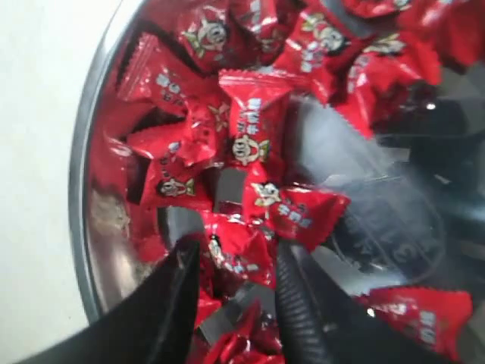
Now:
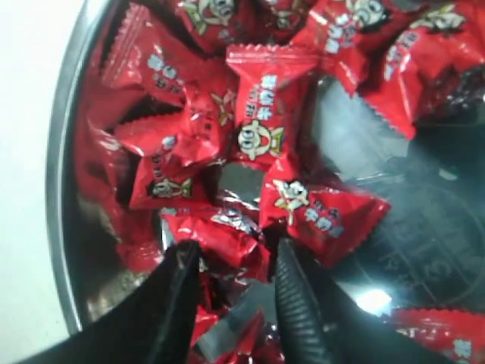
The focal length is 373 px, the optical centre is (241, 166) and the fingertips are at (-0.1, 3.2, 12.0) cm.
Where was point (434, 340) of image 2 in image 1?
[404, 313]
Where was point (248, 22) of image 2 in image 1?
[238, 47]
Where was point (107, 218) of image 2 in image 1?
[120, 215]
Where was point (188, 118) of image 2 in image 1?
[189, 126]
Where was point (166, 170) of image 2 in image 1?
[172, 170]
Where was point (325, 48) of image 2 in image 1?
[301, 69]
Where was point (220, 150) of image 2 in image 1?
[217, 153]
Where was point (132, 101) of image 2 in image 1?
[143, 112]
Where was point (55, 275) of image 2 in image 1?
[76, 269]
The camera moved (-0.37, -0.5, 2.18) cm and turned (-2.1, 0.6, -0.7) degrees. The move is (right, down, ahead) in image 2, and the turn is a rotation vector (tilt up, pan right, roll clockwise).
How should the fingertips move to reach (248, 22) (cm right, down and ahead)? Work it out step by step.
Match in image 1: (238, 47)
Lens distortion: small
Without the rotation = (238, 47) rotated by (2.1, -0.6, 0.7) degrees = (236, 32)
Shift in x = 236 − 248 = -12 px
Pixels from centre = 236 − 241 = -5 px
Depth = (focal length × move right − pixels from centre × move ahead) / shift = (373 × (-0.37) − (-5) × 2.18) / (-12) = (-138.01 − (-10.9)) / (-12) = -127.11 / (-12) = 10.6 cm
Right of the camera = (x − centre x) × depth / focal length = (248 − 241) × 10.6 / 373 = 0.2 cm
Down from the camera = (y − centre y) × depth / focal length = (22 − 166) × 10.6 / 373 = -4.1 cm
Offset = (right, down, depth) − fingertips = (0.2, -4.1, 10.6) − (-0.1, 3.2, 12.0) = (0.3, -7.3, -1.4) cm
Between the fingers? no
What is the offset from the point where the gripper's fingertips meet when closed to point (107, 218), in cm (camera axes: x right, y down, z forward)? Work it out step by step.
Match in image 1: (120, 215)
Lens distortion: small
Without the rotation = (120, 215) rotated by (2.1, -0.6, 0.7) degrees = (116, 200)
Shift in y = 200 − 218 = -18 px
Pixels from centre = 200 − 166 = 34 px
Depth = (focal length × move down − pixels from centre × move ahead) / shift = (373 × (-0.5) − 34 × 2.18) / (-18) = (-186.5 − 74.12) / (-18) = -260.62 / (-18) = 14.5 cm
Right of the camera = (x − centre x) × depth / focal length = (107 − 241) × 14.5 / 373 = -5.2 cm
Down from the camera = (y − centre y) × depth / focal length = (218 − 166) × 14.5 / 373 = 2.0 cm
Offset = (right, down, depth) − fingertips = (-5.2, 2.0, 14.5) − (-0.1, 3.2, 12.0) = (-5.1, -1.2, 2.5) cm
Between the fingers? no
